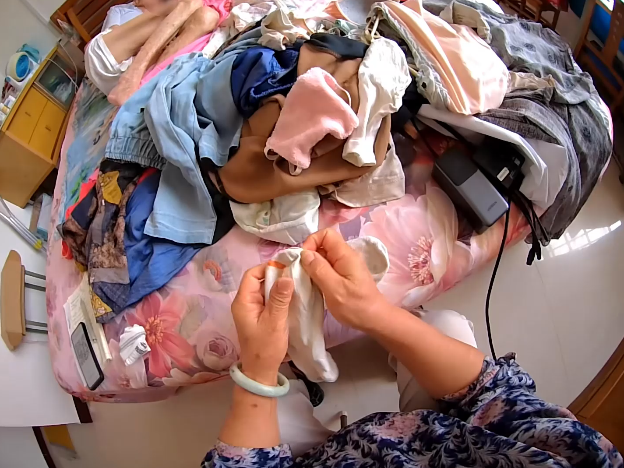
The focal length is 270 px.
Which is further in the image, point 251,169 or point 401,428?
point 251,169

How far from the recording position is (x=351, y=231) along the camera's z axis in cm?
38.7

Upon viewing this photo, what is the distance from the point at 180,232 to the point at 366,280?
1.125 ft

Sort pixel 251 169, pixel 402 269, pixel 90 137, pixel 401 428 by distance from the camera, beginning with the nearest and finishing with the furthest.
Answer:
1. pixel 401 428
2. pixel 402 269
3. pixel 251 169
4. pixel 90 137

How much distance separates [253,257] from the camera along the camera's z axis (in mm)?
407

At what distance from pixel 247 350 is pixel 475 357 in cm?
28.0

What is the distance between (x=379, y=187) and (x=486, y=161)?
0.18 meters

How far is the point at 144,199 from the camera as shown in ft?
1.43

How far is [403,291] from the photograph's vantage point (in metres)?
0.36

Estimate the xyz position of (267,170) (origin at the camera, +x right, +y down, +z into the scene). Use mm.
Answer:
(-64, -93, 380)

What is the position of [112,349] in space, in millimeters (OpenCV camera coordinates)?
(-413, 251, 410)

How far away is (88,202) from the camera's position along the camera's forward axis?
47.1 cm

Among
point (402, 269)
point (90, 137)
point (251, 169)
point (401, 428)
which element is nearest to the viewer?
point (401, 428)

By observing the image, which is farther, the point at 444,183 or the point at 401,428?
the point at 444,183

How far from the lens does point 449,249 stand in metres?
0.36

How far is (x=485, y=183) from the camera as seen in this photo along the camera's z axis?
12.96 inches

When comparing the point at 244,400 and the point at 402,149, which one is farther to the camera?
the point at 402,149

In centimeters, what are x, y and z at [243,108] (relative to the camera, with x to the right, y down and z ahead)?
(-10.7, -20.2, 38.8)

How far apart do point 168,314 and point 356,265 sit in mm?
345

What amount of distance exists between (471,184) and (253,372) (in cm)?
37.9

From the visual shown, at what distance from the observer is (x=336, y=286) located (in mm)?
264

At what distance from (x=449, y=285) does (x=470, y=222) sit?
0.335ft

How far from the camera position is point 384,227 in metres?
0.38
